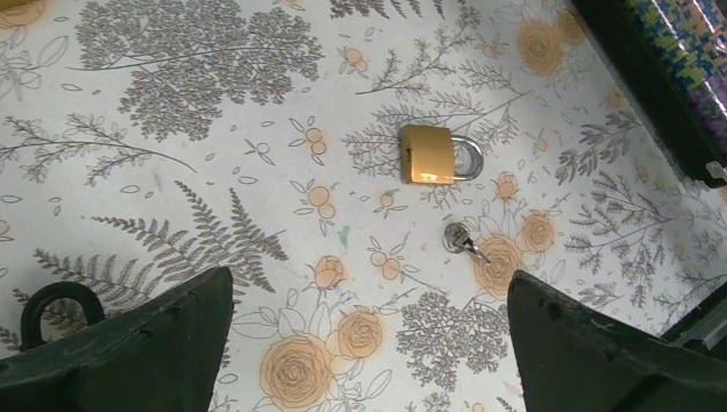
> Figure out whether the small brass padlock @ x=427, y=155 or pixel x=665, y=137 is nearer the camera.
the small brass padlock @ x=427, y=155
> Figure out whether pixel x=141, y=336 or the small key @ x=461, y=242 is nearer the camera.
pixel x=141, y=336
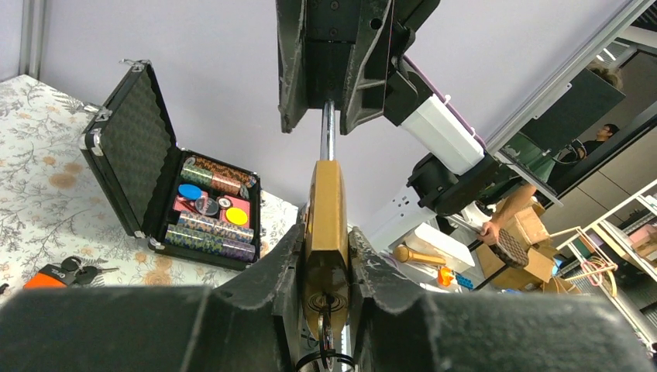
> Figure out whether the key @ x=325, y=337 or pixel x=50, y=141 is nearer the camera.
the key @ x=325, y=337
> Figure out whether pixel x=619, y=122 or pixel x=60, y=267 is nearer the camera.
pixel x=60, y=267
